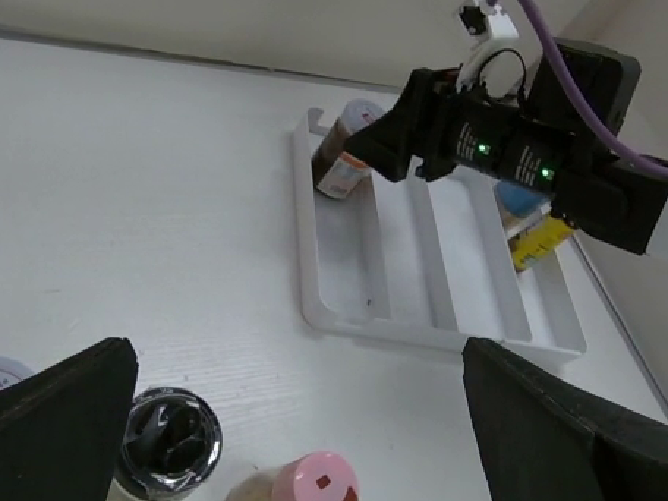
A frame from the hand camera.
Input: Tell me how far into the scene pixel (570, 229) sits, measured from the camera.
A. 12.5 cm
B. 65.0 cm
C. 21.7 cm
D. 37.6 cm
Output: B
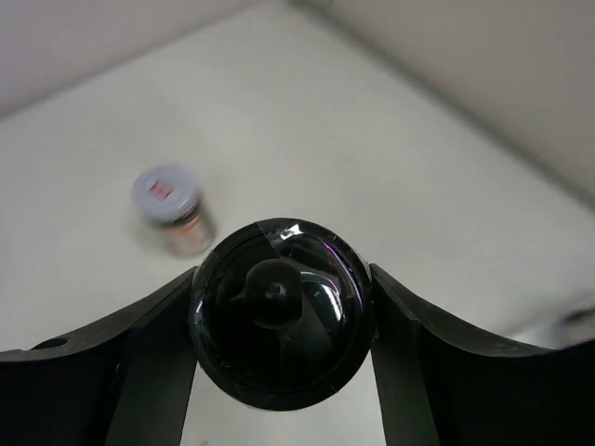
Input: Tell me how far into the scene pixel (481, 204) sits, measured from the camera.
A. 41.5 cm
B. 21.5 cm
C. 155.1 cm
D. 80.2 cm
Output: A
